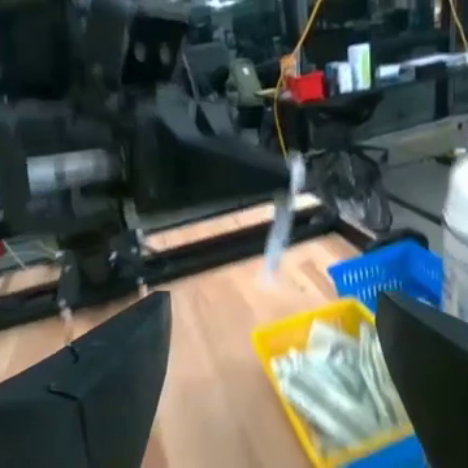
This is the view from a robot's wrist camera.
1. You're looking through the wrist camera. How would you move to aim straight at the yellow bin at x=282, y=336?
2.9 centimetres to the right, 17.7 centimetres down
2. Is the blue bin at x=402, y=267 still farther away than 20 centimetres along the line the tool tip is pointing?
yes
3. Is the blue bin at x=402, y=267 to the gripper's left or to its right?
right
4. Could you estimate how far the yellow bin at x=282, y=336 is from the camera?
approx. 40.1 centimetres
